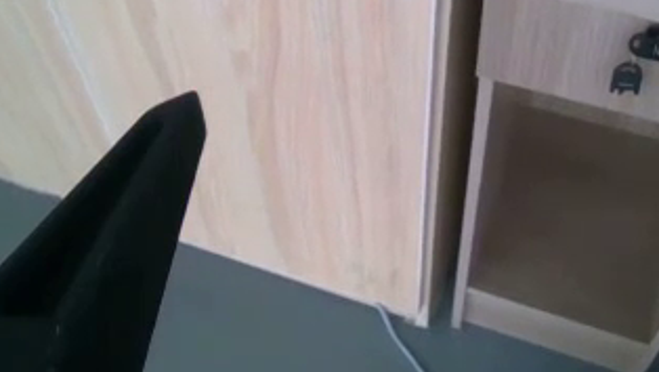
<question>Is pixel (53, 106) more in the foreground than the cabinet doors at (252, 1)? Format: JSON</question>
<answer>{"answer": false}</answer>
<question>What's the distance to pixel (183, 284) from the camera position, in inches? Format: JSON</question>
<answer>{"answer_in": 46.1}</answer>
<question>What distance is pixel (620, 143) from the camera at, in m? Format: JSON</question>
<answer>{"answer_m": 1.107}</answer>
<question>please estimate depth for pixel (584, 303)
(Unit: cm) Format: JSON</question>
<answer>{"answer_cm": 96.6}</answer>
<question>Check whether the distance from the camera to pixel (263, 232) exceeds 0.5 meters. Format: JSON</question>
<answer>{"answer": true}</answer>
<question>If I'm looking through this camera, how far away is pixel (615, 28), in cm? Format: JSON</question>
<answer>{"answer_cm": 53.6}</answer>
